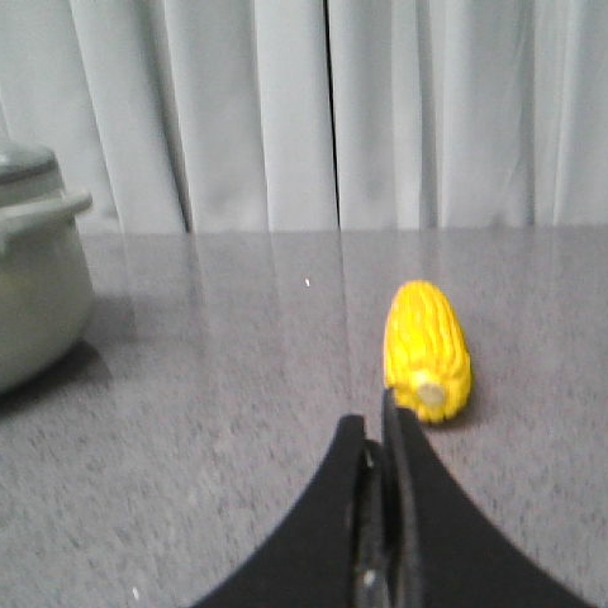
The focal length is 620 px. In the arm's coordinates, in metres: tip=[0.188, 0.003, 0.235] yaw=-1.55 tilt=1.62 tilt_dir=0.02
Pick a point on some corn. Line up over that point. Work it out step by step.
Corn: at (426, 357)
Going straight down, the gripper lands: below the picture
Gap right in the picture ~ 0.023 m
Gap up in the picture ~ 0.217 m
Picture right, in the arm's axes = (cos(yaw), sin(yaw)) = (cos(-1.55), sin(-1.55)) = (0.021, -1.000)
Picture up, in the arm's axes = (-sin(yaw), cos(yaw)) = (1.000, 0.021)
Move = gap right * picture right + gap up * picture up = 0.023 * (0.021, -1.000) + 0.217 * (1.000, 0.021) = (0.217, -0.018) m
Target = tip + move = (0.188, 0.003) + (0.217, -0.018) = (0.405, -0.015) m
Length of the move = sqrt(0.217**2 + (-0.018)**2) = 0.218 m
Lined up before moving (within 0.02 m)? 0.218 >= 0.02, so no
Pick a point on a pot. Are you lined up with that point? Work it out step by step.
Pot: at (29, 288)
Going straight down, the gripper lands: below the picture
Gap right in the picture ~ -0.219 m
Gap up in the picture ~ 0.271 m
Picture right, in the arm's axes = (cos(yaw), sin(yaw)) = (cos(-1.55), sin(-1.55)) = (0.021, -1.000)
Picture up, in the arm's axes = (-sin(yaw), cos(yaw)) = (1.000, 0.021)
Move = gap right * picture right + gap up * picture up = -0.219 * (0.021, -1.000) + 0.271 * (1.000, 0.021) = (0.266, 0.225) m
Target = tip + move = (0.188, 0.003) + (0.266, 0.225) = (0.454, 0.228) m
Length of the move = sqrt(0.266**2 + 0.225**2) = 0.348 m
Lined up (within 0.02 m)? 0.348 >= 0.02, so no
